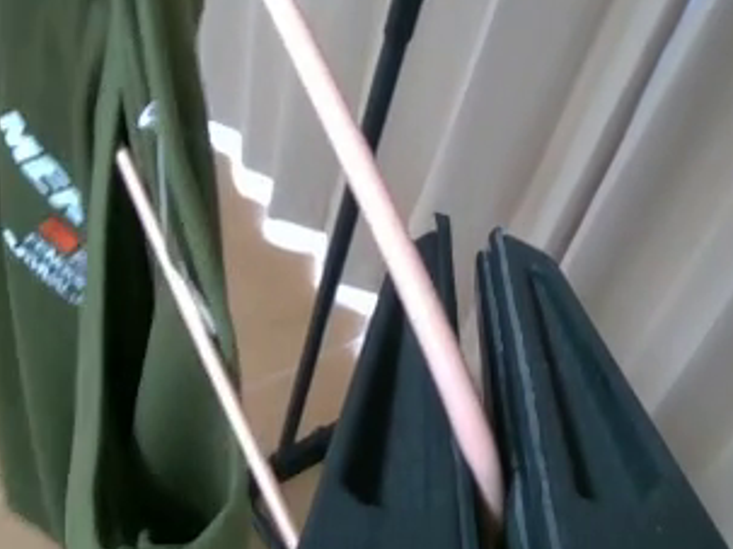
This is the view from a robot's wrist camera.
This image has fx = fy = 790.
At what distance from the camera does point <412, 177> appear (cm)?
Around 103.7 cm.

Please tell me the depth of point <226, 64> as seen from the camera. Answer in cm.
Approximately 135.7 cm.

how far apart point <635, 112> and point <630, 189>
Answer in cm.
Estimated: 8.2 cm.

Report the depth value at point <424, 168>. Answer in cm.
Somewhere near 100.3 cm.

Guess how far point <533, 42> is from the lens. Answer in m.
The depth is 0.796 m.

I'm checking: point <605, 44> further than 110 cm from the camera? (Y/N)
N

